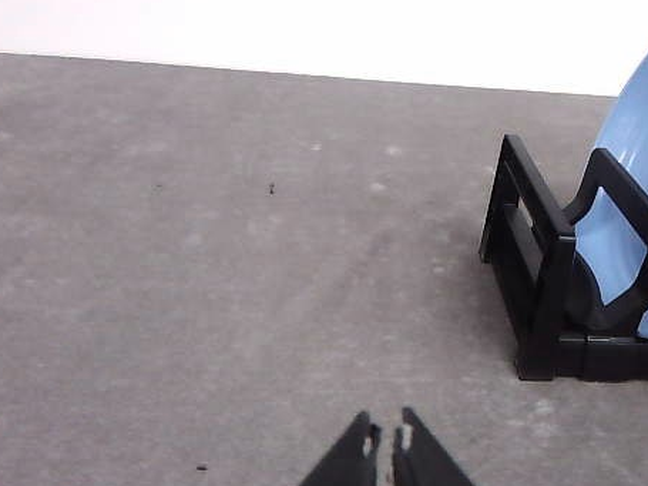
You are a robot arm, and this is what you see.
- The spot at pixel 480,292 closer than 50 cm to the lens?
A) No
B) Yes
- B)
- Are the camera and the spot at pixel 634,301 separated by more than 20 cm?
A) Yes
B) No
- A)
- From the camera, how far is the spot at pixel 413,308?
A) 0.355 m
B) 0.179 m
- A)
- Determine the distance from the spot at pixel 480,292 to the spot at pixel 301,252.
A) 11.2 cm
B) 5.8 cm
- A)
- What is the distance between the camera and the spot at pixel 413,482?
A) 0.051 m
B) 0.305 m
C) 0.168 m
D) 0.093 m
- D)
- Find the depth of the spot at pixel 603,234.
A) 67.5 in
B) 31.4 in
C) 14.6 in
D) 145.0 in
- C)
